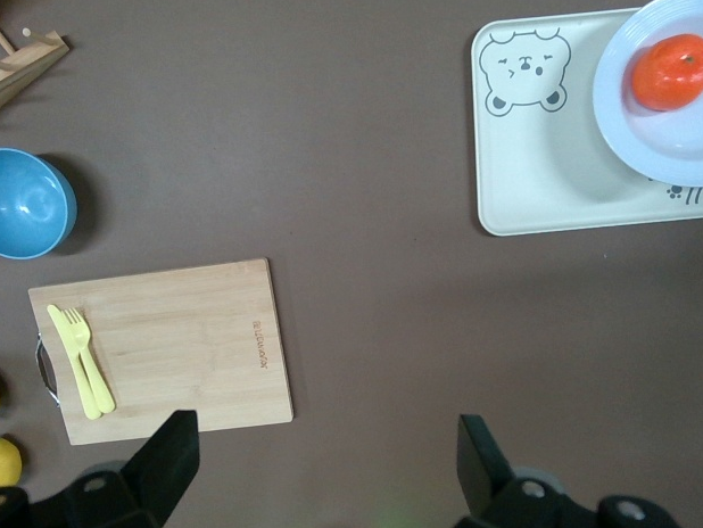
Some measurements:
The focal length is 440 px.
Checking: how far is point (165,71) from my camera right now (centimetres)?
Approximately 56.3cm.

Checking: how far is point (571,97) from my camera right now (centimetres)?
Approximately 56.4cm.

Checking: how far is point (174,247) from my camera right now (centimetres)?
Approximately 60.2cm.

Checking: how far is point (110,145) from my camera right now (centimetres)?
Approximately 58.0cm.

